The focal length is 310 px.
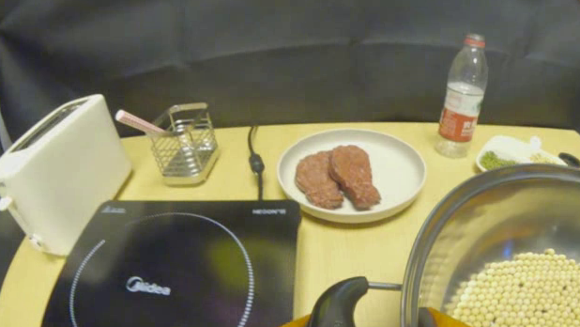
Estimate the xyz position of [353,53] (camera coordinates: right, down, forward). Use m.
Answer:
(0.106, -0.233, 0.512)

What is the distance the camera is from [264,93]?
576 millimetres

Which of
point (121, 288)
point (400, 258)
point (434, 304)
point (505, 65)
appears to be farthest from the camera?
point (505, 65)

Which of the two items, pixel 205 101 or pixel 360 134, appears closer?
pixel 360 134

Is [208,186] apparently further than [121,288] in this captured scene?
Yes

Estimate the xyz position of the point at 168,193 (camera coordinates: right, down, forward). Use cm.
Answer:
(-20.0, 5.0, 45.7)

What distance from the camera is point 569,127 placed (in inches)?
19.04

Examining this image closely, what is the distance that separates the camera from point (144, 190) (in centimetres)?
47.2

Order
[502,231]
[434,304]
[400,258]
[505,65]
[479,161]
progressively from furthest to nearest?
[505,65] → [479,161] → [400,258] → [502,231] → [434,304]

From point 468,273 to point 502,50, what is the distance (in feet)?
1.702

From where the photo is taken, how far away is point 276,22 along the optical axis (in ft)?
1.610

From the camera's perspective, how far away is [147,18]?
0.473 metres

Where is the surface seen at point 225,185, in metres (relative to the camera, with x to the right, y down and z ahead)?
(-0.100, 0.037, 0.455)

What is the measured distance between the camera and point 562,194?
172 millimetres

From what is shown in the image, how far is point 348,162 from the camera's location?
0.421m

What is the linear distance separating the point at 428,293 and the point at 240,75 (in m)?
0.526

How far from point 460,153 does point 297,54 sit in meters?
0.355

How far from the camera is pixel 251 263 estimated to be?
10.21 inches

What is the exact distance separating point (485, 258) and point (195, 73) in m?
0.581

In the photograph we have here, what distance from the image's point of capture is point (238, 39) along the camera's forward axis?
20.20 inches

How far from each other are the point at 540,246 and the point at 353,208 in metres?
0.234

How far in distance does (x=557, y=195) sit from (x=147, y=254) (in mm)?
394

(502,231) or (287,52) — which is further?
(287,52)
